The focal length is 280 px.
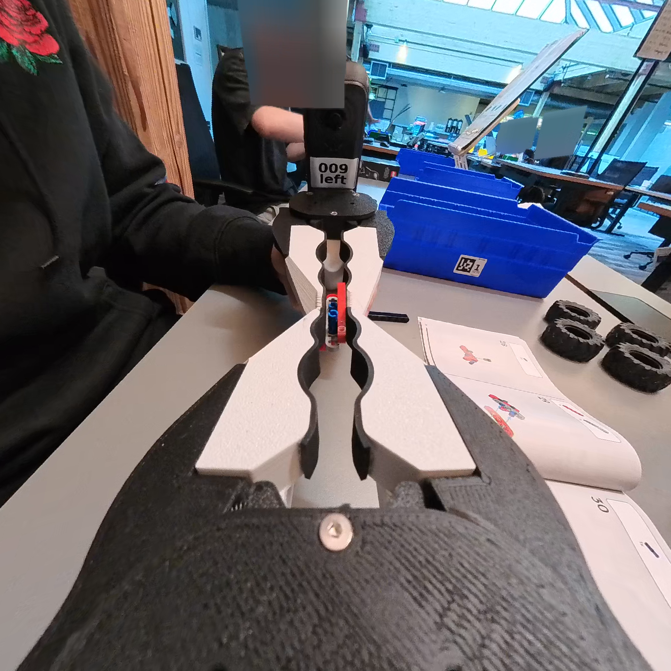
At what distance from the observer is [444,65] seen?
5.000 m

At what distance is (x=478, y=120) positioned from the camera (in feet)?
3.968

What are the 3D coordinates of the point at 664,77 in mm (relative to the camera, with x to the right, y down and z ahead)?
(4881, -3834, 4176)

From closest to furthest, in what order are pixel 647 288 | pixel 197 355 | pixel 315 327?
pixel 315 327, pixel 197 355, pixel 647 288

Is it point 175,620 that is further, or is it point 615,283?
point 615,283

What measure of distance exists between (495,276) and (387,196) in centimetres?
26.4

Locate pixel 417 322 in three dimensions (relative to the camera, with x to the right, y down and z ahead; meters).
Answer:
(0.098, -0.015, 0.337)

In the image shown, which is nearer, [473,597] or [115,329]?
[473,597]

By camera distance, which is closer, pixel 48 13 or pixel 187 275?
pixel 48 13

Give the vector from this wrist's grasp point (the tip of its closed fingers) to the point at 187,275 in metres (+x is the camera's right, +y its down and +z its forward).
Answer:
(-0.180, -0.058, 0.190)

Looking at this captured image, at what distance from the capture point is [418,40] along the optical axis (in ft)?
16.024

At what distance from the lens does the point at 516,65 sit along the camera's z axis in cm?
486.1

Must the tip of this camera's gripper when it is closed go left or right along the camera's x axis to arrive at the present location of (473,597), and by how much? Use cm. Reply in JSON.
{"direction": "right", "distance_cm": 2.1}

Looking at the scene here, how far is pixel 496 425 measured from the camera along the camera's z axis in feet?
0.242

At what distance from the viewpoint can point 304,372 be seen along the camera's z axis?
9.6 centimetres

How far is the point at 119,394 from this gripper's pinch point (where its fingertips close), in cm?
17.0

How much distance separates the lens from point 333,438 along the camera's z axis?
0.198 meters

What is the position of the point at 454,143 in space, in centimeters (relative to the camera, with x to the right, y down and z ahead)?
(52.8, -85.2, 124.6)

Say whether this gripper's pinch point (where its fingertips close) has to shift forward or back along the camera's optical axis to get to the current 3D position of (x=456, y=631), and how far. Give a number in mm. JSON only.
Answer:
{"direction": "back", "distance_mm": 113}

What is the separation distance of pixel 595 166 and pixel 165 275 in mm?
4855

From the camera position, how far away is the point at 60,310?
22.4 cm

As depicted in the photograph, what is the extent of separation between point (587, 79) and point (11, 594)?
756.3 centimetres

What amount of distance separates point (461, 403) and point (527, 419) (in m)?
0.169

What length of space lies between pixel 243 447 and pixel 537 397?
268 millimetres

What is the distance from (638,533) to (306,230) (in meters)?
0.290

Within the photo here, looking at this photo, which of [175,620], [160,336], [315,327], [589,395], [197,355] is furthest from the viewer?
[160,336]

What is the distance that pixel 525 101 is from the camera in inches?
196.72
